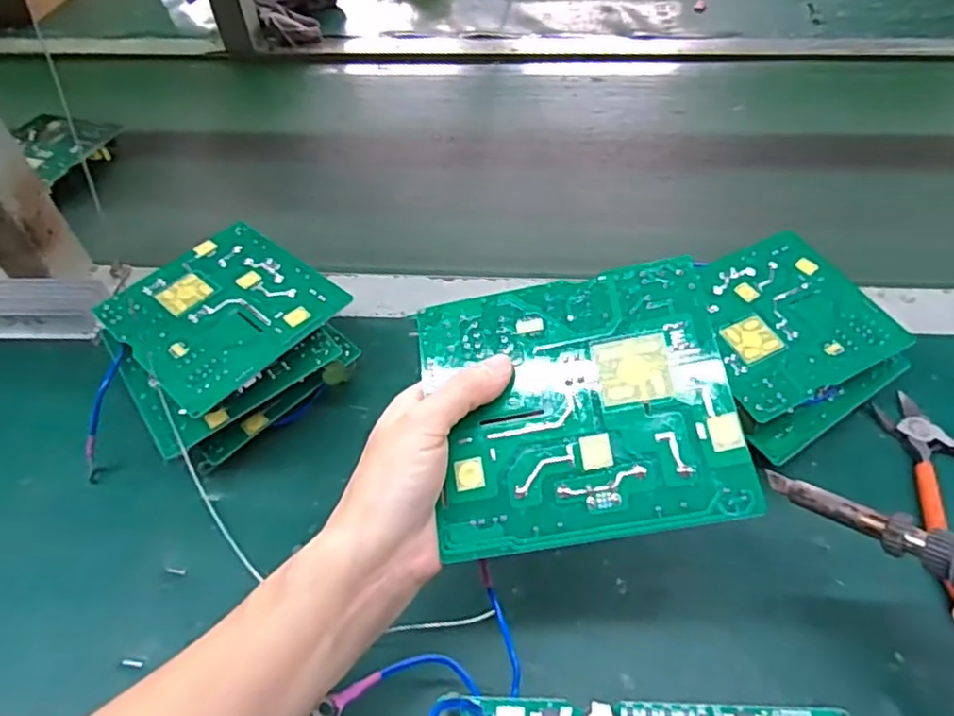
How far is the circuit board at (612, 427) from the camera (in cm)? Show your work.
Edge pixels: (438, 524), (758, 473)
Actual size: about 14.2 cm
Size in the image = sqrt((758 - 438)^2 + (524 - 473)^2) = 324 px
Focal length: about 620 px
Distance from the camera = focal length * actual size / size in the image = 620 * 14.2 / 324 = 27.2 cm
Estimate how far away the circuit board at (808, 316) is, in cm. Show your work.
Edge pixels: (739, 405), (898, 322)
Actual size: about 12.1 cm
Size in the image = sqrt((898 - 739)^2 + (405 - 322)^2) = 179 px
Distance from the camera = focal length * actual size / size in the image = 620 * 12.1 / 179 = 41.9 cm
